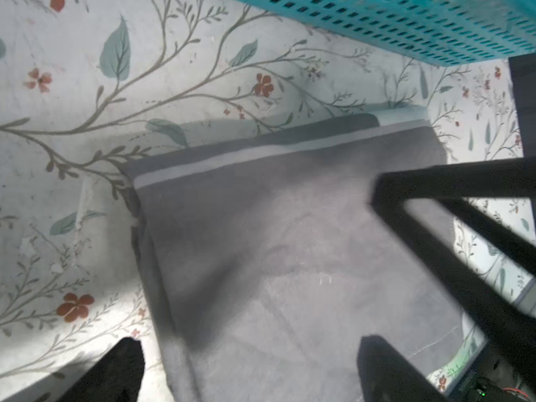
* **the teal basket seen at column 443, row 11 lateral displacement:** 5 in right
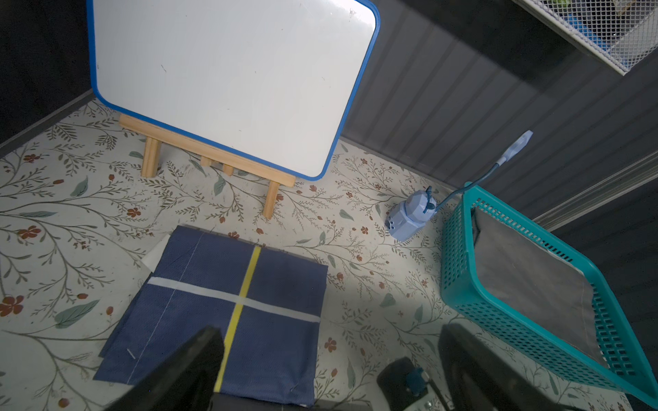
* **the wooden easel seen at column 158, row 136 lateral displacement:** 9 in left
